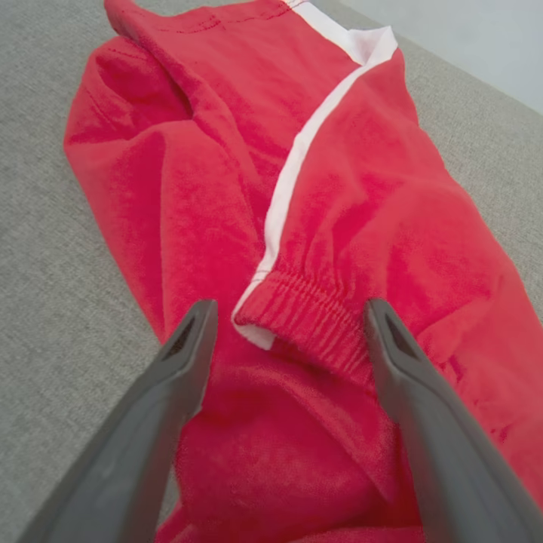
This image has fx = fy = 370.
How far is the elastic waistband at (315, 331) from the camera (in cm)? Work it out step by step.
Real span ≈ 2.1 cm
Edges: (304, 354), (335, 294)
Span in the image = sqrt((335 - 304)^2 + (354 - 294)^2) = 68 px
Distance = focal length * real span / span in the image = 370 * 2.1 / 68 = 11.4 cm
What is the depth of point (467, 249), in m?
0.13
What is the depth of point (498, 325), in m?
0.12
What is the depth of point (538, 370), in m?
0.12
